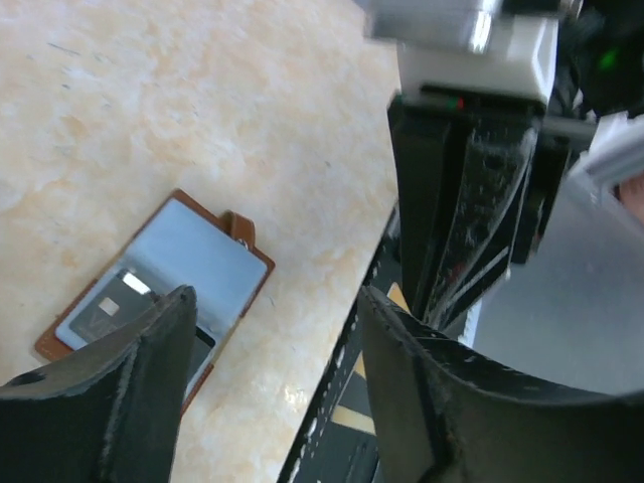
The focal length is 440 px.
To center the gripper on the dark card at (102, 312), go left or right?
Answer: left
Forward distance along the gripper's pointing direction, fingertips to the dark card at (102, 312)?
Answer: about 0.067 m
